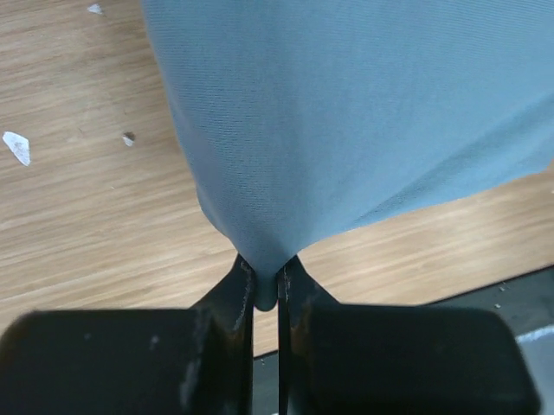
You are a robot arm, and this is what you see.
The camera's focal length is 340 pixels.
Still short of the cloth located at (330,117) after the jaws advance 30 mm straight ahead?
Yes

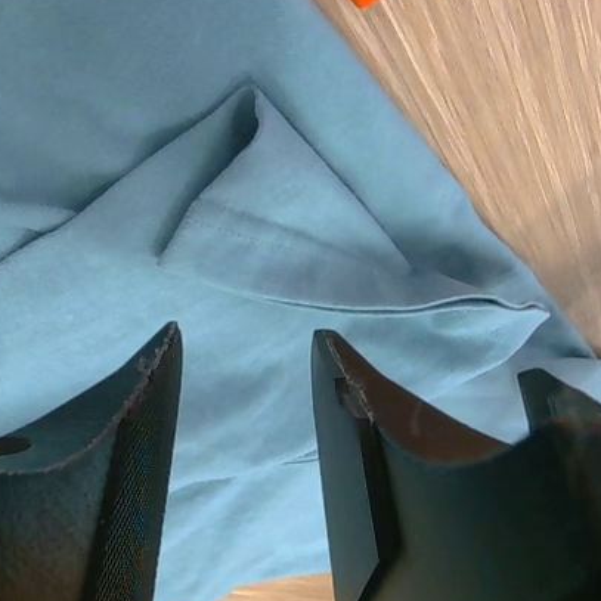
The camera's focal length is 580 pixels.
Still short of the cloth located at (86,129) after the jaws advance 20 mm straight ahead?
Yes

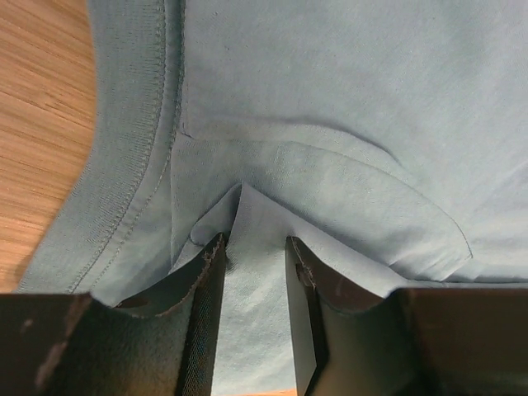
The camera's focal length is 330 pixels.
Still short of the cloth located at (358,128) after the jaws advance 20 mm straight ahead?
Yes

